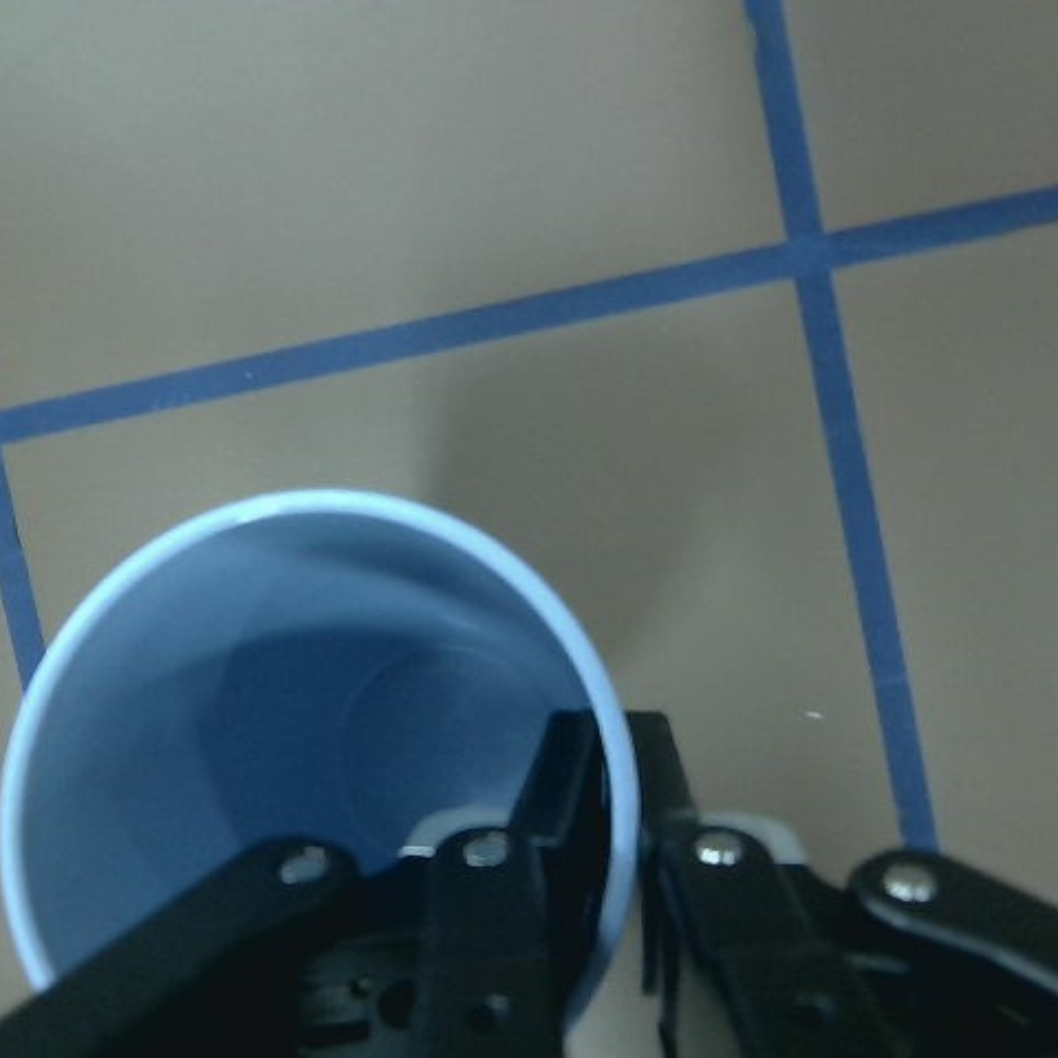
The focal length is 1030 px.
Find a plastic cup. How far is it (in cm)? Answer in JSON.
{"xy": [336, 666], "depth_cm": 21.7}
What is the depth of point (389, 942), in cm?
10.4
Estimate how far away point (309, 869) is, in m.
0.109
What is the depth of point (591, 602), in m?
0.290
